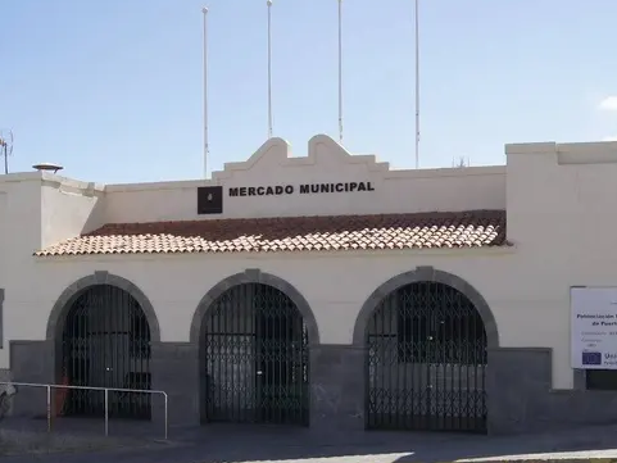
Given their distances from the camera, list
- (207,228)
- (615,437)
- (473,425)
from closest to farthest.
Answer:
(615,437)
(473,425)
(207,228)

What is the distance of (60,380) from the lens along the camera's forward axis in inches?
732

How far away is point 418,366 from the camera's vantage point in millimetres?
16119

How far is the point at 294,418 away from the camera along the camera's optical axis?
56.5 feet

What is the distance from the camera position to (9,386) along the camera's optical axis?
744 inches

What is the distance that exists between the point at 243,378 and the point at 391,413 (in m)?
3.09

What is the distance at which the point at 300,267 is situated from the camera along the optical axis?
16440 millimetres

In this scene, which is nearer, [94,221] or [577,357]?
[577,357]

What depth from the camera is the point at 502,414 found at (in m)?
15.0

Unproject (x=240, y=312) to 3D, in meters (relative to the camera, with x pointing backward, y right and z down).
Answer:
(-17.79, -1.27, 1.52)

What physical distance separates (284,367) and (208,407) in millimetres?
1665

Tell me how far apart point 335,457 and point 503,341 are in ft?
11.8

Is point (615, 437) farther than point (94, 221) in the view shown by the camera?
No

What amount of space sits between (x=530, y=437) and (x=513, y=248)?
10.0ft

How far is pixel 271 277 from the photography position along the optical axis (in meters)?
16.7

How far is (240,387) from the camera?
17.7 metres

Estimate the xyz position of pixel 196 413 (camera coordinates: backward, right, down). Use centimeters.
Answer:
(-1717, -202, 330)

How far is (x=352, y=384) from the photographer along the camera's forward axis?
1598 cm

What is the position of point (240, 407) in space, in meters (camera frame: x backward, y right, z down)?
(-17.70, -1.27, 3.29)

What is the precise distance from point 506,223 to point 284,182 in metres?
4.89

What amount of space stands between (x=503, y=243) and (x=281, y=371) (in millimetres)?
4816

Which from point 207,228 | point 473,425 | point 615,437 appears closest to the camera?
point 615,437
